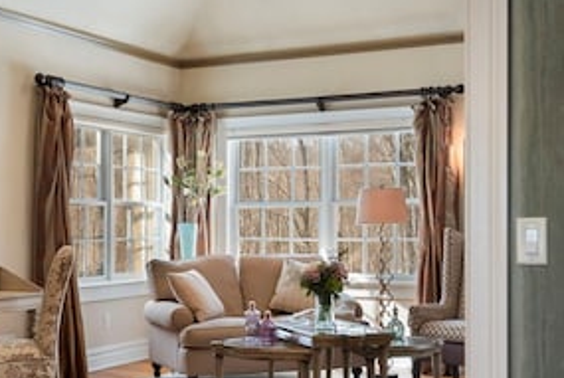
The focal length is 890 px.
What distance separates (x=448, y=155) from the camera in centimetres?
771

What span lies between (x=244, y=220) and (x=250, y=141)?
77 centimetres

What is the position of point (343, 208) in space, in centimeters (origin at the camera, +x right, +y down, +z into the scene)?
(56, 19, 844)

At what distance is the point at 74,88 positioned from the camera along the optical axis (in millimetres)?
7213

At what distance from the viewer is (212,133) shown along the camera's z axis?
8597 millimetres

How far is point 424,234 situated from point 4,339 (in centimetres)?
377

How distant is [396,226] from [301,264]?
1.12m

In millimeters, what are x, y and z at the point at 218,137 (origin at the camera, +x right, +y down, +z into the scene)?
(-620, -498, 8689)

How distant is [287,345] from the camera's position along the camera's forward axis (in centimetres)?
547

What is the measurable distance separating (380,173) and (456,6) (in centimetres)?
157

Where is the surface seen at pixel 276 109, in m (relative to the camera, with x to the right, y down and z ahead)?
(-0.07, -0.73, 8.42)

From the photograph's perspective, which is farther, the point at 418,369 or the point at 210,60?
the point at 210,60

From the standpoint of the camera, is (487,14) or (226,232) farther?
(226,232)

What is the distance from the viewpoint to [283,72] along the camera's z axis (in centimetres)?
845

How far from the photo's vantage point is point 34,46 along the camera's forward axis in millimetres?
6882

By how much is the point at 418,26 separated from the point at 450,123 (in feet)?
2.93

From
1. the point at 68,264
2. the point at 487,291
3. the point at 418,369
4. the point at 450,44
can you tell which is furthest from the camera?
the point at 450,44

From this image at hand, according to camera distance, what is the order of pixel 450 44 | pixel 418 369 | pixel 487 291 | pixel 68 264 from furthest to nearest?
1. pixel 450 44
2. pixel 418 369
3. pixel 68 264
4. pixel 487 291

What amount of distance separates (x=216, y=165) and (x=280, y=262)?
150cm

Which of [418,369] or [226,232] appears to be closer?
[418,369]

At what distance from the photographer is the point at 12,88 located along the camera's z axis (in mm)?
6641

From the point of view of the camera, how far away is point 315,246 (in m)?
8.49

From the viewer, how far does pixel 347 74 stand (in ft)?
27.0
